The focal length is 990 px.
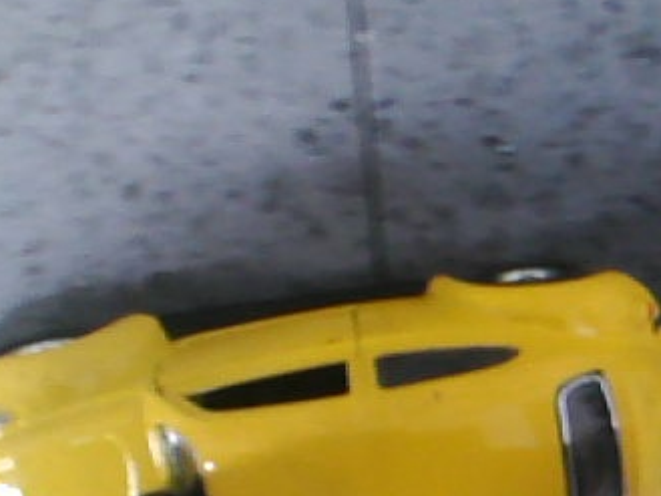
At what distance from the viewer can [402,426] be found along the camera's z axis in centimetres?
11.1

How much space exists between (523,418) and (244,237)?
5.4cm

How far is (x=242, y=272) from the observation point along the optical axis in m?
0.147

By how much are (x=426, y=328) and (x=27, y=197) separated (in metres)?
0.063

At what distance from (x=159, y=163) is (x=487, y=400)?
6.1cm

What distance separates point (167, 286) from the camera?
0.147m

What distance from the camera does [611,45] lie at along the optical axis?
0.472 ft

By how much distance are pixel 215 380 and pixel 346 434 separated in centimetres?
1.7

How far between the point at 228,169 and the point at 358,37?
0.027 m

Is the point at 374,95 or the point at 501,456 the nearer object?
the point at 501,456

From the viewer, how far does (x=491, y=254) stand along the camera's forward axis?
148 mm

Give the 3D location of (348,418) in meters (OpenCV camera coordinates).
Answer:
(0.002, 0.019, 0.111)

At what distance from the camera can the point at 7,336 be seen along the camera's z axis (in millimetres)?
147

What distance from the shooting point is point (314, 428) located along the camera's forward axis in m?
0.111

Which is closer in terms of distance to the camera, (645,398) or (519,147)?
(645,398)

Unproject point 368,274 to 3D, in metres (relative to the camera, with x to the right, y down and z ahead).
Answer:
(0.006, 0.004, 0.148)

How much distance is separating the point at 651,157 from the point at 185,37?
7.0cm

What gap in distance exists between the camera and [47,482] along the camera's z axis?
0.393ft

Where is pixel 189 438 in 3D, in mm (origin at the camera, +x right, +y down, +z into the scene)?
(-16, 21, 113)

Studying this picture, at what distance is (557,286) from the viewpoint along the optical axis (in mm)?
122
